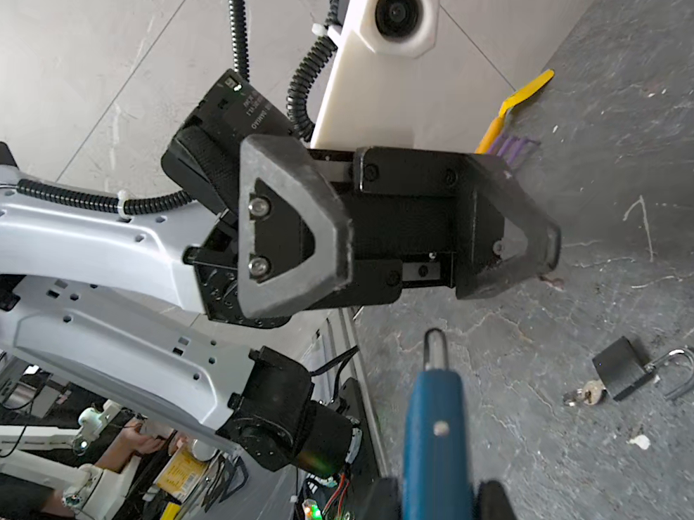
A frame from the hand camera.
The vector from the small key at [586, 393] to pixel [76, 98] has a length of 710 mm.
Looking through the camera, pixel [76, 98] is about 700 mm away.
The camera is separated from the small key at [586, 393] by 312 mm.
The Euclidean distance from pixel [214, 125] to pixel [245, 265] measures 102 mm.
